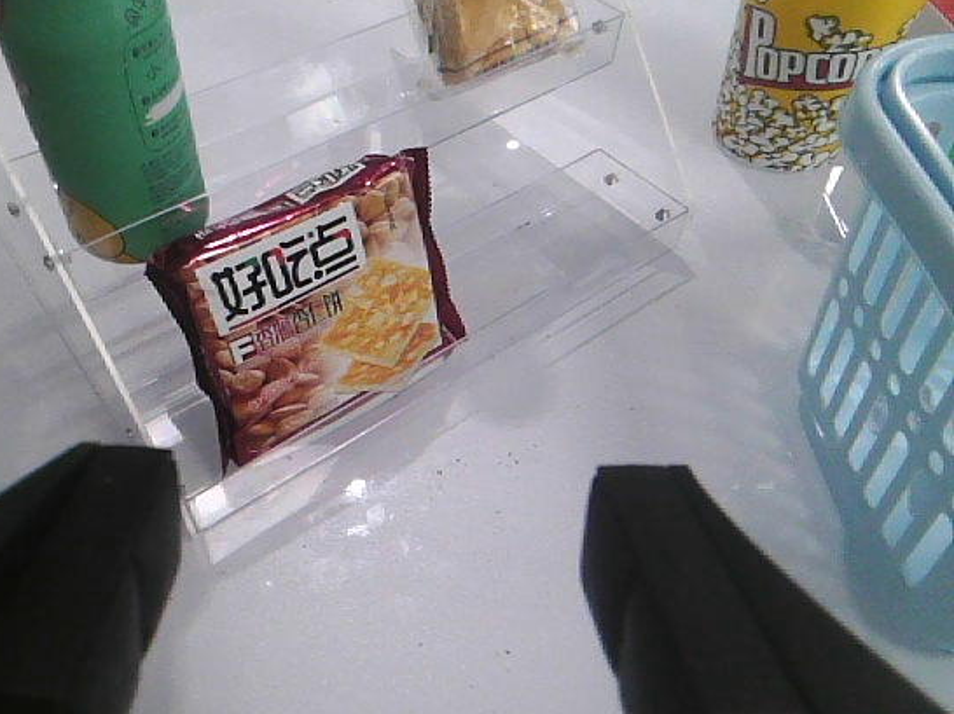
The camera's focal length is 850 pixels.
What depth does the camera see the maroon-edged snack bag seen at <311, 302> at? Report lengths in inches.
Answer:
Approximately 15.8 inches.
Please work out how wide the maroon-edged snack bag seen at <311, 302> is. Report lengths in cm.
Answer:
Probably around 13.4 centimeters.
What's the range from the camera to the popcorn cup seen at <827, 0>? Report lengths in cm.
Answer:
50.1 centimeters.
